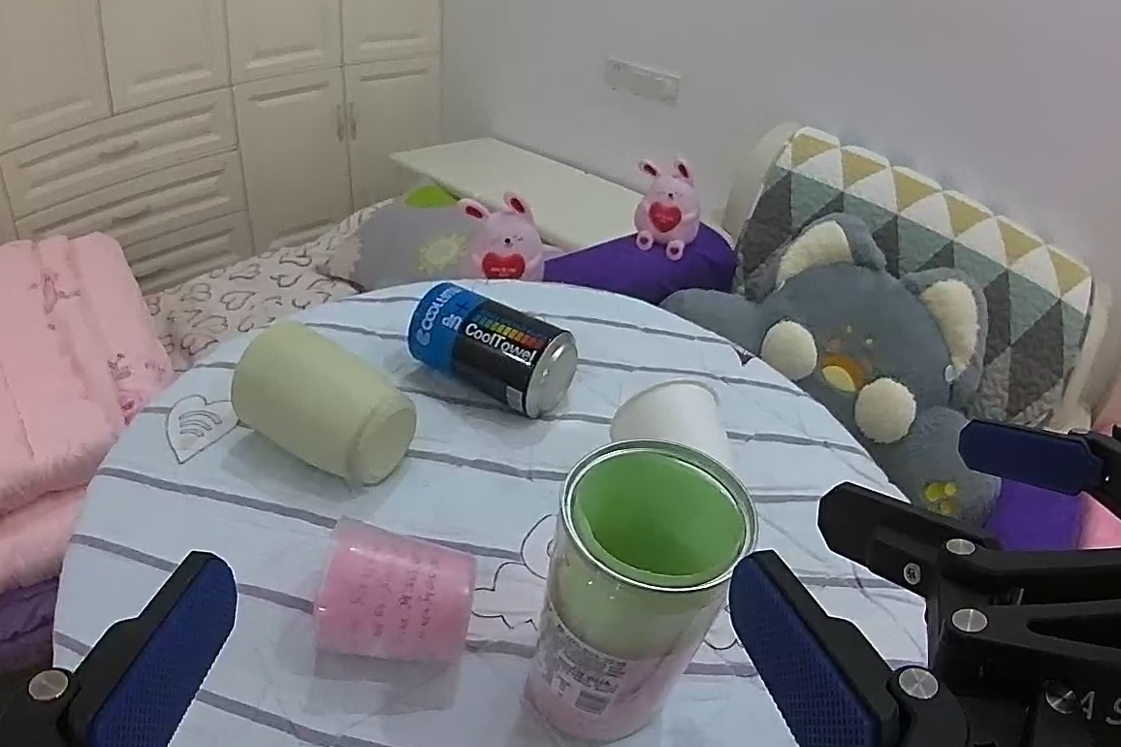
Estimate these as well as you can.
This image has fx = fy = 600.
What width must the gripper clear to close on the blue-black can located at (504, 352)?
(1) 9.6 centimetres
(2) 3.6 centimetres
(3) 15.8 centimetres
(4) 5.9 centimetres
(4)

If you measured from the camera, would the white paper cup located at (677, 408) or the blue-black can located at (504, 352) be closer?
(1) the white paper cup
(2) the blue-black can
(1)

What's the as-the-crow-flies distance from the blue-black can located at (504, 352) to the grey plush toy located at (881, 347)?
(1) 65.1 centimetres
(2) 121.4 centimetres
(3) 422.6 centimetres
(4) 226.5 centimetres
(1)

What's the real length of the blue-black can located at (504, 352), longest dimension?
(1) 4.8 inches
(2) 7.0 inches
(1)

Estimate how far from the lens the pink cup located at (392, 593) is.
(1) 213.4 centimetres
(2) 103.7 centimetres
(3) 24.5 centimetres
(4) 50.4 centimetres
(3)

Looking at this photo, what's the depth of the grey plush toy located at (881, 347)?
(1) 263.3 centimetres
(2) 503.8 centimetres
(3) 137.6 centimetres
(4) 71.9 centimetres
(4)

